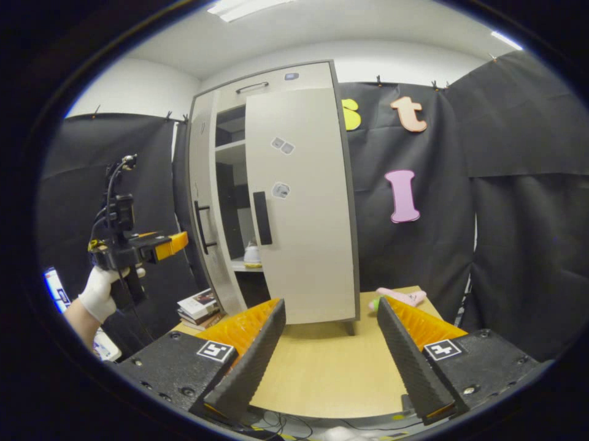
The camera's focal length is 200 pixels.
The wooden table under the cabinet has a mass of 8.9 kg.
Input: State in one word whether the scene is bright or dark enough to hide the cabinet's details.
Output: Bright
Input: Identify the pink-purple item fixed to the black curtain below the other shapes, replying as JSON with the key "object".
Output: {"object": "letter l"}
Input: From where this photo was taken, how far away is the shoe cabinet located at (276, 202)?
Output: around 51.6 centimeters
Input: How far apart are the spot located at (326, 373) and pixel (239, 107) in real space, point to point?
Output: around 98.5 centimeters
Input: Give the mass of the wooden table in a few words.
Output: 8.9 kg
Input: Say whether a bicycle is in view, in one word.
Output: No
